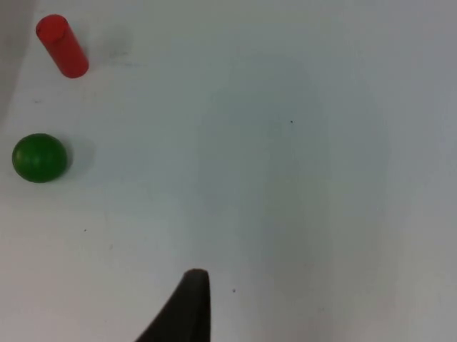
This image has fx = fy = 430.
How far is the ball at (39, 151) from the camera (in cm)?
37.7
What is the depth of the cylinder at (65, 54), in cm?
39.8
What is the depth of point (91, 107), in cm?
43.4
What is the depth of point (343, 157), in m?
0.411
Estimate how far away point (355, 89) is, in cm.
43.7
